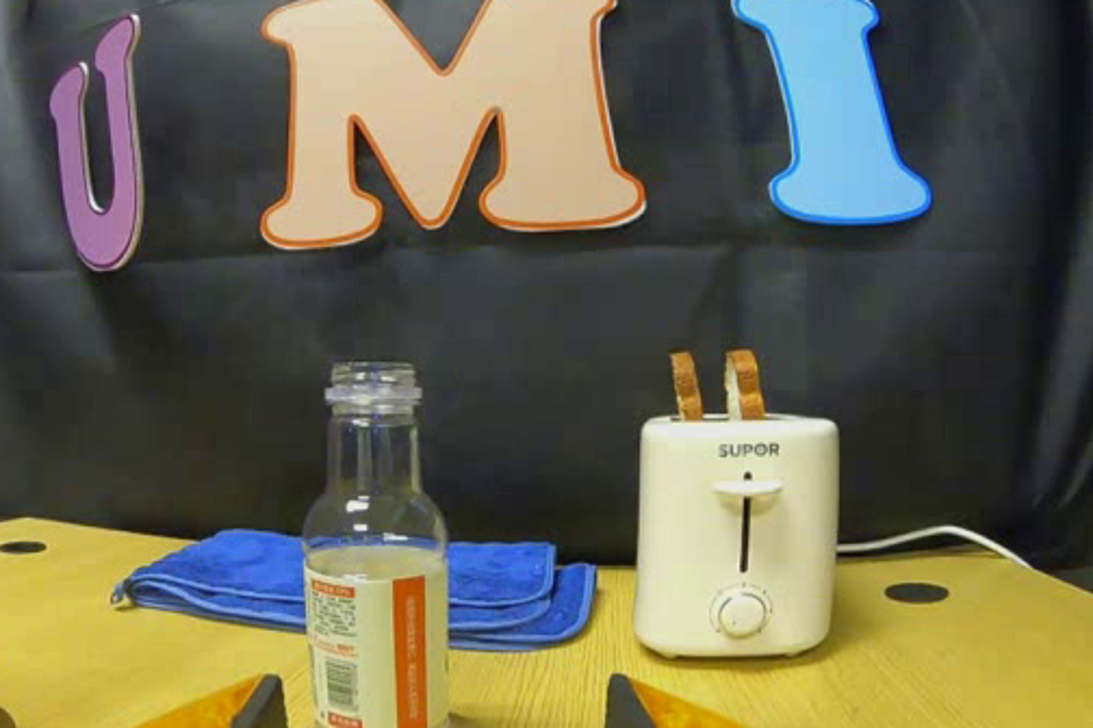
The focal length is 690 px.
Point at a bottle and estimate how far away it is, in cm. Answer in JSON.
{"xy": [378, 538], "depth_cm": 25.6}
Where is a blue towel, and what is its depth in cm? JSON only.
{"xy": [233, 575], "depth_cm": 53.8}
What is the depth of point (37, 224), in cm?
72.6
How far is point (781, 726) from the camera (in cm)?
28.1
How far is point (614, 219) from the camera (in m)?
0.589
